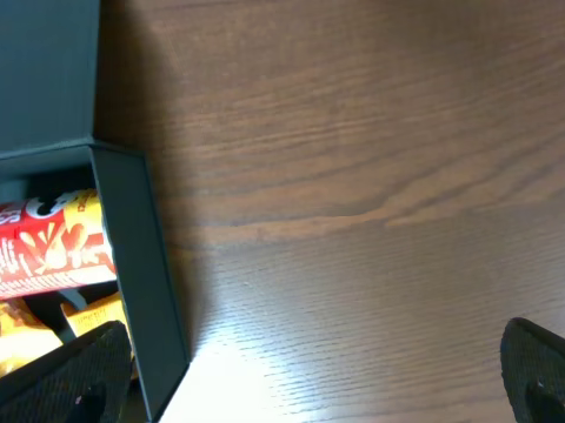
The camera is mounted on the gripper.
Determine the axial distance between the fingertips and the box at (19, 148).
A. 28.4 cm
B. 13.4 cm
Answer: B
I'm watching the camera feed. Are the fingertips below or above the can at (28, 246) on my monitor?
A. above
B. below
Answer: B
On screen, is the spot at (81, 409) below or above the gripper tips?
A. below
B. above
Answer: A
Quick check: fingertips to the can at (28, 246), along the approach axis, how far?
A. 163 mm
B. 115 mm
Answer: B
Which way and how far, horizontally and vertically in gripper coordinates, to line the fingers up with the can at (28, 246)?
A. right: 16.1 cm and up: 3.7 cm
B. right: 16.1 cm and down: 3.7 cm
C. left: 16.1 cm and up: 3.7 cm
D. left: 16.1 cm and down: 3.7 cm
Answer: D
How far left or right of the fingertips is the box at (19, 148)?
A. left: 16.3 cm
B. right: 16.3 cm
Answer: A
